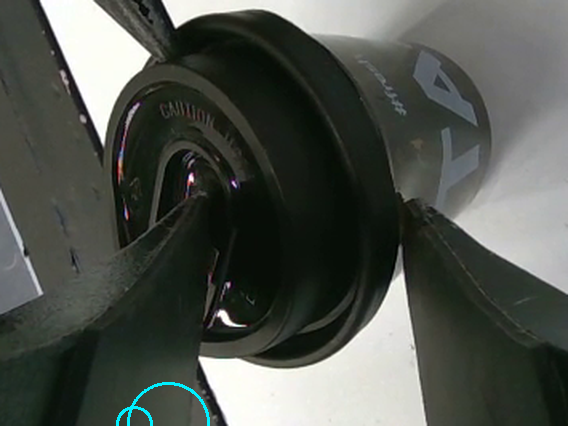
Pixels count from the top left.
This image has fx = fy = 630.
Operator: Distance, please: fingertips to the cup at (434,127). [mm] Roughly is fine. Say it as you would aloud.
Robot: Forty millimetres
